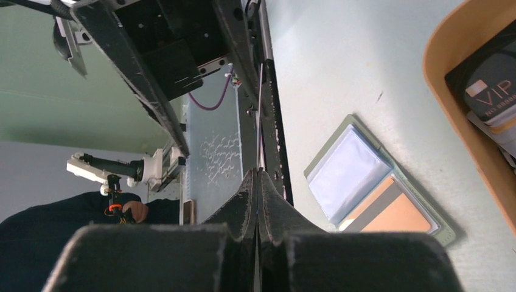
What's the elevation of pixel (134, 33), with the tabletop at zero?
Approx. 0.233 metres

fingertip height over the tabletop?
Approx. 0.167 metres

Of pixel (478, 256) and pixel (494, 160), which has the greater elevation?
Pixel (494, 160)

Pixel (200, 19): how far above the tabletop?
Approx. 0.188 metres

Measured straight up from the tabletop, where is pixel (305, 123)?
Approx. 0.000 metres

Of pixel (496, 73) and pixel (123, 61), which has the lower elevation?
Pixel (496, 73)

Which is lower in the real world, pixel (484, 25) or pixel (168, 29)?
Pixel (484, 25)

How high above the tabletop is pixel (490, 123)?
Approx. 0.026 metres

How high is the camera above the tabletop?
Approx. 0.246 metres

